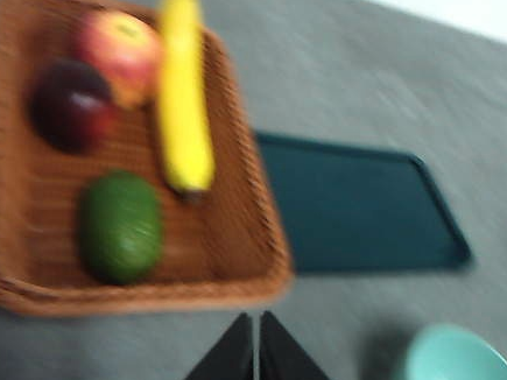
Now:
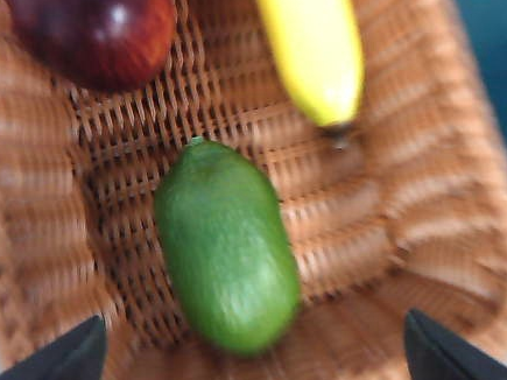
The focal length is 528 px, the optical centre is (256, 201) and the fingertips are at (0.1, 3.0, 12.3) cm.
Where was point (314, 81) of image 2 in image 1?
[187, 164]
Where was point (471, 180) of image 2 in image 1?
[259, 215]
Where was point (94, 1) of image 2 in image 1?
[77, 91]
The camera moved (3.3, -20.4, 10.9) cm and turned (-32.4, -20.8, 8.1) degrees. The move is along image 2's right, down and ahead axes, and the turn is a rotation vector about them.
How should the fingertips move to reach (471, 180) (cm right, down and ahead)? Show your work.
Match in image 1: (259, 215)
Lens distortion: small
With the camera's turn undone = (259, 215) rotated by (32.4, 20.8, -8.1) degrees = (461, -148)
Disparity in y = -148 − 180 = -328 px
Pixels from centre = -148 − 201 = -349 px
Depth = (focal length × move down − pixels from centre × move ahead) ÷ disparity = (528 × (-20.4) − (-349) × 10.9) ÷ (-328) = (-10771.2 − (-3804.1)) ÷ (-328) = -6967.1 ÷ (-328) = 21.2 cm
Right of the camera = (x − centre x) × depth ÷ focal length = (471 − 256) × 21.2 ÷ 528 = 8.6 cm
Down from the camera = (y − centre y) × depth ÷ focal length = (180 − 201) × 21.2 ÷ 528 = -0.8 cm
From the fingertips = (right, down, depth) − fingertips = (8.6, -0.8, 21.2) − (0.1, 3.0, 12.3) = (8.5, -3.8, 8.9) cm
Between the fingers? no
